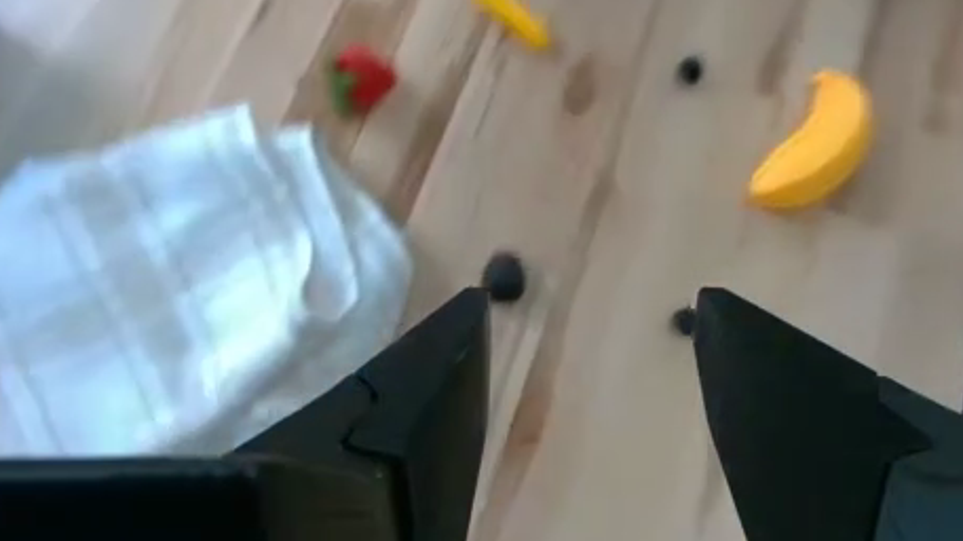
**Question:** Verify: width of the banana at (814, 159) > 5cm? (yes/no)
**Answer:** no

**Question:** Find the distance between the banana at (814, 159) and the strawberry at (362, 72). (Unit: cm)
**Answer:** ~24.7cm

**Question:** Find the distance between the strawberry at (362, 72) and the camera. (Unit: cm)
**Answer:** Estimated at 36.6cm.

